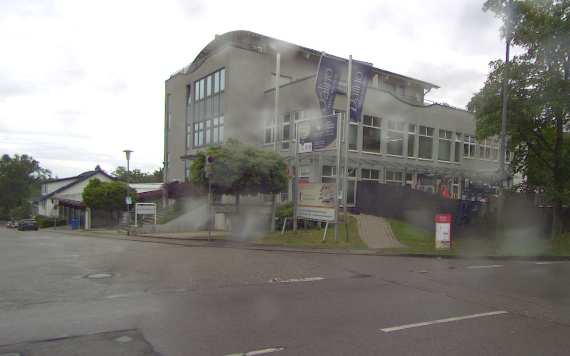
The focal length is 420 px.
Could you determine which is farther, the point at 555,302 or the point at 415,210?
the point at 415,210

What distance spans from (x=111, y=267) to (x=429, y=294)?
6575 mm

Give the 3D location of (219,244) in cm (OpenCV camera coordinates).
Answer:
(-227, 220, 1426)

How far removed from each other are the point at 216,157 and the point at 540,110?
478 inches

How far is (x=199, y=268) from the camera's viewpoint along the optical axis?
29.2 ft

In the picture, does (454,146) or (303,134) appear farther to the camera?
(454,146)

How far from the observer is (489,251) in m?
12.9

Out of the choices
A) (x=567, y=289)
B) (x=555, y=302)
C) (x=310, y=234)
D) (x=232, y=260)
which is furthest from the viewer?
(x=310, y=234)

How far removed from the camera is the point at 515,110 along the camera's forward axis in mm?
15486

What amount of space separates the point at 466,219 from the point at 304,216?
7674 millimetres

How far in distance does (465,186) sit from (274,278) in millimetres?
32845

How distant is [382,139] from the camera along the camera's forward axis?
100 feet

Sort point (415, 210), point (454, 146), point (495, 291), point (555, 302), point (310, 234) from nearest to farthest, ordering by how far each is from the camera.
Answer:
point (555, 302), point (495, 291), point (310, 234), point (415, 210), point (454, 146)

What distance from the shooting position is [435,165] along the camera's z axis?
3454 cm

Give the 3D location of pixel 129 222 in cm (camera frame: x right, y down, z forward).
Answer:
(-1073, 295, 2869)

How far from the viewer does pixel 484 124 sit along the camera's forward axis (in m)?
15.0

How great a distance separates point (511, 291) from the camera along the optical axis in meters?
7.50

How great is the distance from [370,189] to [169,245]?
13.5m

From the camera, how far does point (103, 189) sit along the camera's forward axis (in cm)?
3928

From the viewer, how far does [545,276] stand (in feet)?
30.4

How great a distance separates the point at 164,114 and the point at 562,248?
34.4 metres

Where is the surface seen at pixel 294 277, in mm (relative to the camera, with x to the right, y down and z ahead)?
(181, 1908, 8221)

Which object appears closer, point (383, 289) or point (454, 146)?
point (383, 289)
